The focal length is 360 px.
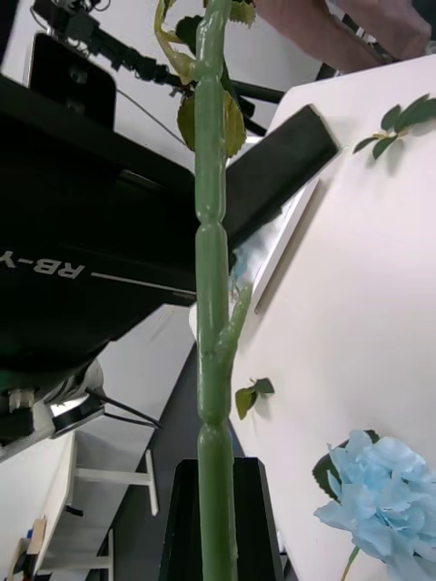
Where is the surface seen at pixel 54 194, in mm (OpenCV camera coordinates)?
(-45, -27, 100)

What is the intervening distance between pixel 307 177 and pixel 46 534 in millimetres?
3276

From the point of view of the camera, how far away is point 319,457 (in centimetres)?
50.8

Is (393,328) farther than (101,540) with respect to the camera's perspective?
No

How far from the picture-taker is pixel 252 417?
2.239 feet

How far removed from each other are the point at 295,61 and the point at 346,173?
7.802 feet

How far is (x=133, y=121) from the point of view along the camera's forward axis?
222.4 cm

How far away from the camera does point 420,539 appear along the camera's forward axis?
0.915 ft

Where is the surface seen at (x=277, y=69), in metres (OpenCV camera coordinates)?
(0.451, -1.566, 2.489)

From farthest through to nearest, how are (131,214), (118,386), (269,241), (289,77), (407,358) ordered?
(118,386) > (289,77) > (269,241) > (407,358) > (131,214)

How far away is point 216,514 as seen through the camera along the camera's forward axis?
7.4 centimetres

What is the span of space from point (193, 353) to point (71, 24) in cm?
236.1

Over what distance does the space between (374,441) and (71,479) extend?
262.8cm

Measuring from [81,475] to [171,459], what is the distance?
699mm

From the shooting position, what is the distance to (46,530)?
260.0cm

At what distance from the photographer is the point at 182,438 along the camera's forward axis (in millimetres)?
2681

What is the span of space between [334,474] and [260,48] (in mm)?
2743

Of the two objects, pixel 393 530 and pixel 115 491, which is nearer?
pixel 393 530

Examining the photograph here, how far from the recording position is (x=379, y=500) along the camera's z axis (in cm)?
30.0

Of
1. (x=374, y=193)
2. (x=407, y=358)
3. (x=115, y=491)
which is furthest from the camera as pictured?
(x=115, y=491)

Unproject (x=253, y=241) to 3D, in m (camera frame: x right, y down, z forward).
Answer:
(0.097, -0.122, 0.858)

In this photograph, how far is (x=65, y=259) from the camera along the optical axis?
0.104m

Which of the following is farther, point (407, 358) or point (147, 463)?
point (147, 463)
